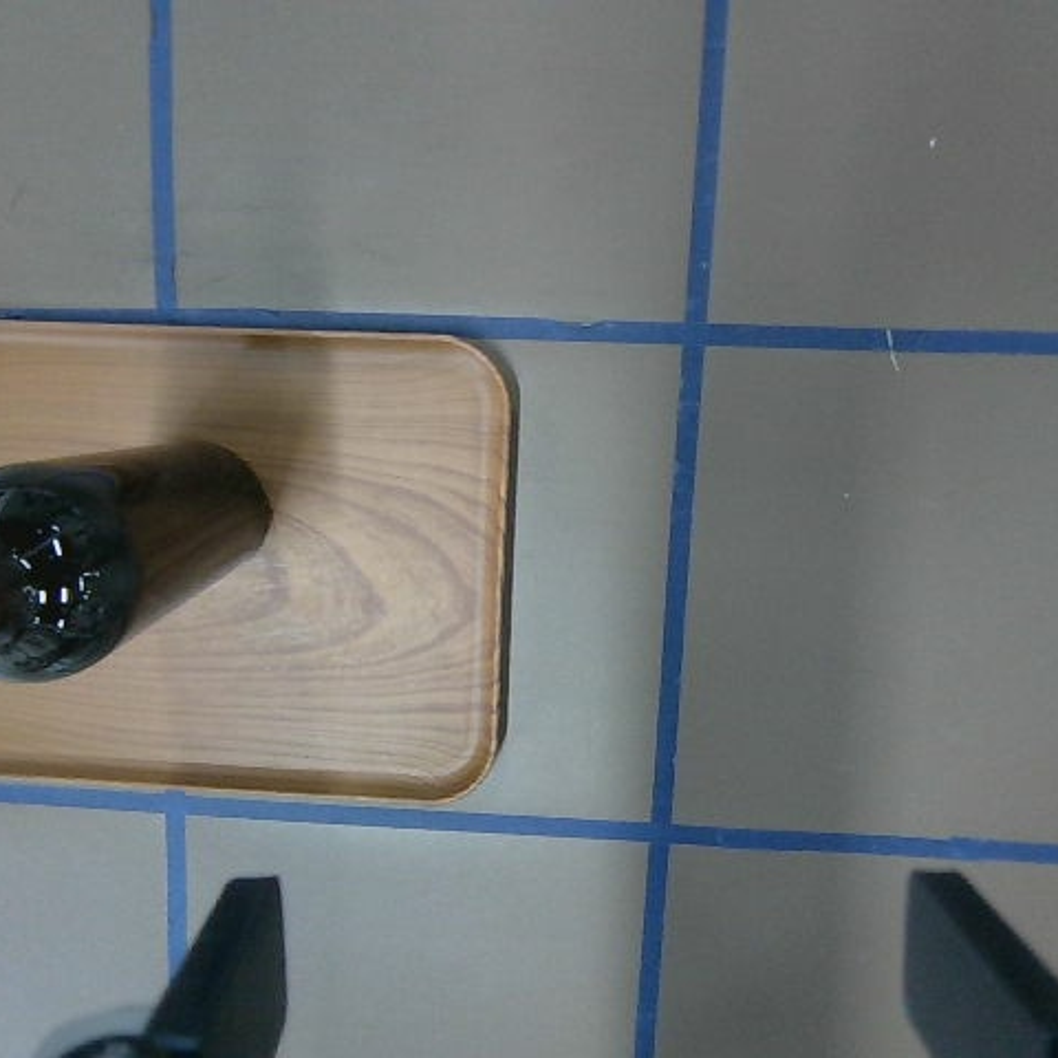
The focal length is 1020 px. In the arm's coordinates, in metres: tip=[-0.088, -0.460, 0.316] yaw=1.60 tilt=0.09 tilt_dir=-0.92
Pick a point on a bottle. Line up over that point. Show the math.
Bottle: at (65, 574)
Going straight down, the gripper lands at: (584, 548)
Gap right in the picture ≈ -0.160 m
Gap up in the picture ≈ 0.021 m, ignoring height (the point only appears below the landing spot because of the viewpoint)
Picture right, in the arm's axes = (cos(yaw), sin(yaw)) = (cos(1.60), sin(1.60)) = (-0.029, 1.000)
Picture up, in the arm's axes = (-sin(yaw), cos(yaw)) = (-1.000, -0.029)
Move = gap right × picture right + gap up × picture up = -0.160 × (-0.029, 1.000) + 0.021 × (-1.000, -0.029) = (-0.016, -0.161) m
Target = tip + move = (-0.088, -0.460) + (-0.016, -0.161) = (-0.104, -0.621) m
Length of the move = √((-0.016)² + (-0.161)²) = 0.162 m
Already lined up (within 0.02 m)? 0.162 ≥ 0.02, so no
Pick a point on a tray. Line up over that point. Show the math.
Tray: at (395, 640)
Going straight down, the gripper lands at: (584, 548)
Gap right in the picture ≈ -0.089 m
Gap up in the picture ≈ -0.044 m
Picture right, in the arm's axes = (cos(yaw), sin(yaw)) = (cos(1.60), sin(1.60)) = (-0.029, 1.000)
Picture up, in the arm's axes = (-sin(yaw), cos(yaw)) = (-1.000, -0.029)
Move = gap right × picture right + gap up × picture up = -0.089 × (-0.029, 1.000) + (-0.044) × (-1.000, -0.029) = (0.047, -0.088) m
Target = tip + move = (-0.088, -0.460) + (0.047, -0.088) = (-0.041, -0.548) m
Length of the move = √(0.047² + (-0.088)²) = 0.100 m
Already lined up (within 0.02 m)? 0.100 ≥ 0.02, so no
